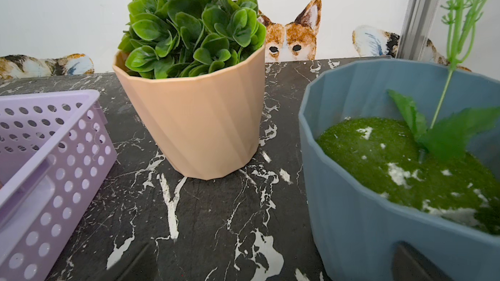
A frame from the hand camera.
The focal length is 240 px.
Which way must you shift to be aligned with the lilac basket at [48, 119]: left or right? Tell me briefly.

Looks like left.

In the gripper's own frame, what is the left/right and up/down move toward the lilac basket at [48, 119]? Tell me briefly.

Go 0.249 m left and 0.033 m down.

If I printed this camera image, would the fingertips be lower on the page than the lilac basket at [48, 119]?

Yes.

